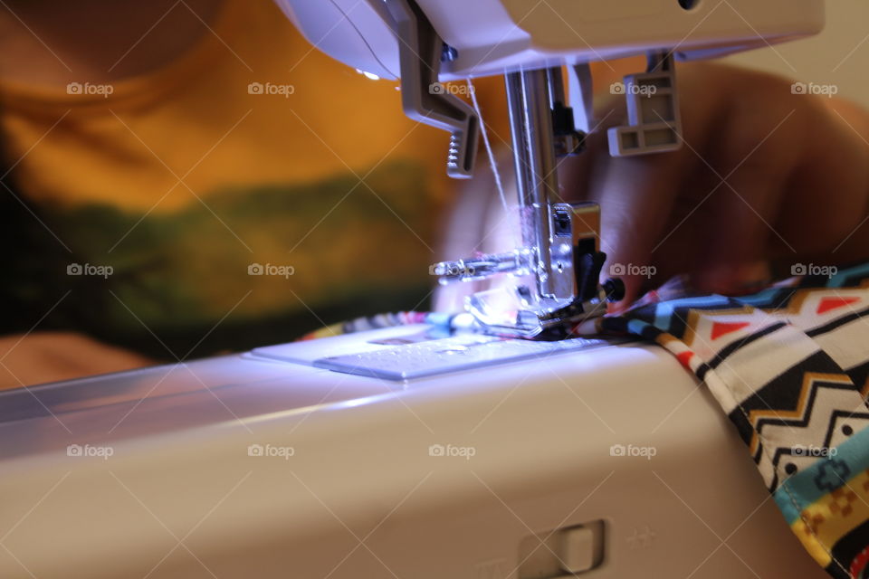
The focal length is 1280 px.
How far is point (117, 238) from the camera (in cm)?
40.7
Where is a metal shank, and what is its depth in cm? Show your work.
Position in the image: (535, 170)
Edge pixels: (524, 71), (548, 297)
Apparent span = √((548 − 524)² + (297 − 71)²) = 227 px
Actual span ≈ 5.5 cm
Distance = focal length × actual span ÷ apparent span = 1280 × 5.5 ÷ 227 = 31.0 cm
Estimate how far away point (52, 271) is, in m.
0.401
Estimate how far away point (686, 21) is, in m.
0.283
